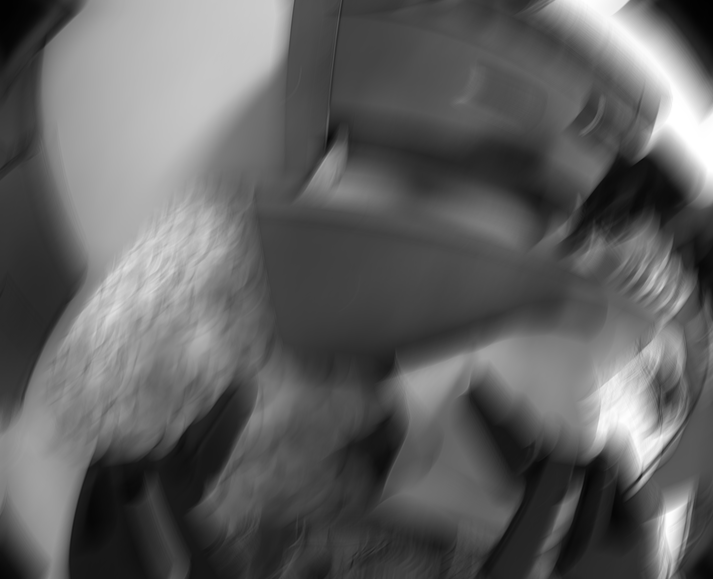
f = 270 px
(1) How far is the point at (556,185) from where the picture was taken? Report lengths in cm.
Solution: 33.5 centimeters
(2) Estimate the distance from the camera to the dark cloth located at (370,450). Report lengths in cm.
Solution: 24.9 centimeters
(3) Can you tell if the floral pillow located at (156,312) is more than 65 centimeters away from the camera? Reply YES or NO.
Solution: NO
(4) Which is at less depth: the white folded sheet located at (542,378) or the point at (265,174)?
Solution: the white folded sheet located at (542,378)
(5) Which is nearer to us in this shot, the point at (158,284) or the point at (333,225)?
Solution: the point at (333,225)
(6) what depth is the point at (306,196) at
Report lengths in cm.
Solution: 11.9 centimeters
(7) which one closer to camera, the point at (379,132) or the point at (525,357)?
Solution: the point at (525,357)
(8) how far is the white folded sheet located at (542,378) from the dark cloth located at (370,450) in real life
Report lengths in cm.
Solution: 18.1 centimeters
